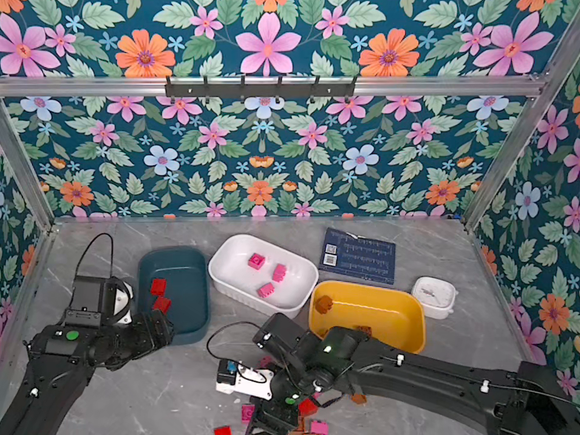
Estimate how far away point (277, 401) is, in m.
0.70
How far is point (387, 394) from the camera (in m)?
0.55
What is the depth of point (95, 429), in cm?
86.8
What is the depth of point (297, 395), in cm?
67.8
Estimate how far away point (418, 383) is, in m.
0.51
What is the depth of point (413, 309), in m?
0.99
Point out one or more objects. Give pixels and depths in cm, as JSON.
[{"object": "small white round dish", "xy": [437, 296], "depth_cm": 102.4}]
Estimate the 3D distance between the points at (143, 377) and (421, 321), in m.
0.60
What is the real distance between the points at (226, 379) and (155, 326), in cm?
14.7
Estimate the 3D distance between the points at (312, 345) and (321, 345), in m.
0.04
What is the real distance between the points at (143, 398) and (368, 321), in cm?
52.5
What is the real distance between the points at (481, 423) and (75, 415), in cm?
72.6
